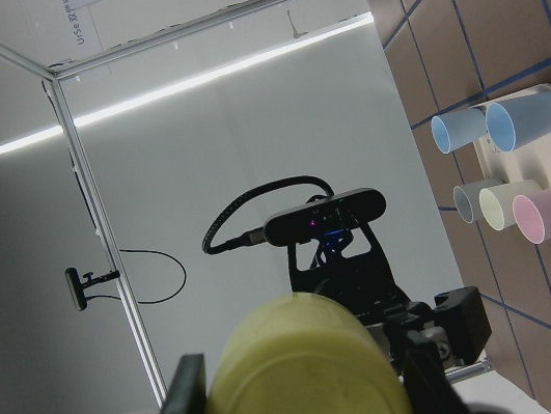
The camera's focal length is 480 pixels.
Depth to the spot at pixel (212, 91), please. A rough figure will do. 252 centimetres
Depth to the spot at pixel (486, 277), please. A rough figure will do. 120 centimetres
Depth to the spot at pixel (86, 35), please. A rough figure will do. 257 centimetres
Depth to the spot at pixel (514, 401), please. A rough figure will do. 125 centimetres
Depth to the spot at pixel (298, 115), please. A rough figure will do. 252 centimetres
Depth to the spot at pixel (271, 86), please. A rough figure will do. 251 centimetres
